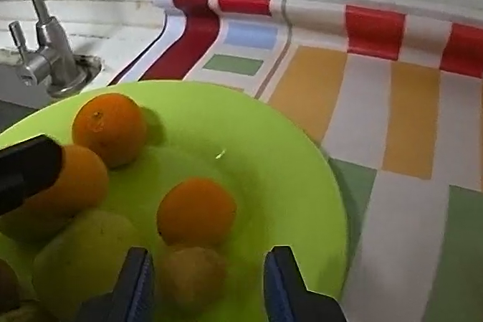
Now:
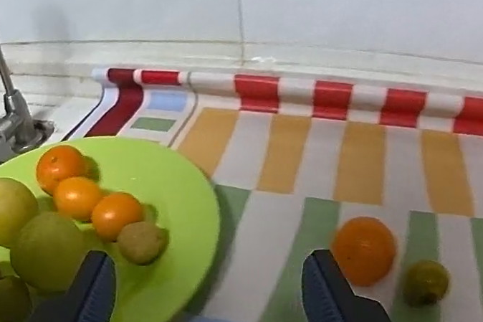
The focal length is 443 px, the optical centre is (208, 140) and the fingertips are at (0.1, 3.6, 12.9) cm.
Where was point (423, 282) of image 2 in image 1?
out of view
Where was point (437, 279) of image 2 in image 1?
out of view
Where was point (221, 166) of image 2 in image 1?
[332, 130]
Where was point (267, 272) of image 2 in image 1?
[413, 292]
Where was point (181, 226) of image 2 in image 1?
[288, 215]
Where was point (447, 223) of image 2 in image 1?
out of view
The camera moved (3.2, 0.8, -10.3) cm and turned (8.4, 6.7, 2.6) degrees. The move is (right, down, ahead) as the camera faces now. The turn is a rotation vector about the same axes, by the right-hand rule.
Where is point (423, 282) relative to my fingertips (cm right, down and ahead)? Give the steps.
Same point in image 1: out of view, so can't triangulate
Depth ~ 22.0 cm
Right of the camera ~ 12.2 cm
Down from the camera ~ 8.0 cm
From the fingertips = (right, down, depth) - fingertips = (12.2, 8.0, 22.0) - (0.1, 3.6, 12.9) = (12.1, 4.4, 9.1) cm
Between the fingers? no
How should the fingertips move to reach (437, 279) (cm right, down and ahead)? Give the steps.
Same point in image 1: out of view, so can't triangulate
Depth ~ 21.8 cm
Right of the camera ~ 13.0 cm
Down from the camera ~ 7.8 cm
From the fingertips = (right, down, depth) - fingertips = (13.0, 7.8, 21.8) - (0.1, 3.6, 12.9) = (12.9, 4.2, 8.9) cm
Between the fingers? no
